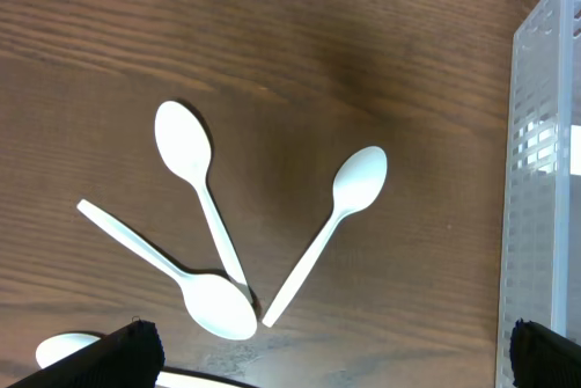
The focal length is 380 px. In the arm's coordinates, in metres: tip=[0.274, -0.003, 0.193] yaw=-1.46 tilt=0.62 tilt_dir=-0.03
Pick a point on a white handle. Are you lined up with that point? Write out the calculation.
White handle: at (303, 265)
Where the gripper would land if it went straight down: (303, 291)
Error right in the picture: about 0.000 m
Error up in the picture: about 0.020 m
Picture right, in the arm's axes = (cos(yaw), sin(yaw)) = (cos(-1.46), sin(-1.46)) = (0.111, -0.994)
Picture up, in the arm's axes = (-sin(yaw), cos(yaw)) = (0.994, 0.111)
Move = error right * picture right + error up * picture up = 0.000 * (0.111, -0.994) + 0.020 * (0.994, 0.111) = (0.020, 0.002) m
Target = tip + move = (0.274, -0.003) + (0.020, 0.002) = (0.294, -0.001) m
Distance to move = sqrt(0.020^2 + 0.002^2) = 0.02010 m
Lined up (within 0.02 m)? 0.02010 >= 0.02, so no
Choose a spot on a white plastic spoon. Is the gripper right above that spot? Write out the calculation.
White plastic spoon: at (360, 175)
Where the gripper would land if it went straight down: (303, 291)
Error right in the picture: about 0.046 m
Error up in the picture: about 0.094 m
Picture right, in the arm's axes = (cos(yaw), sin(yaw)) = (cos(-1.46), sin(-1.46)) = (0.111, -0.994)
Picture up, in the arm's axes = (-sin(yaw), cos(yaw)) = (0.994, 0.111)
Move = error right * picture right + error up * picture up = 0.046 * (0.111, -0.994) + 0.094 * (0.994, 0.111) = (0.099, -0.035) m
Target = tip + move = (0.274, -0.003) + (0.099, -0.035) = (0.373, -0.038) m
Distance to move = sqrt(0.099^2 + (-0.035)^2) = 0.105 m
Lined up (within 0.02 m)? 0.105 >= 0.02, so no
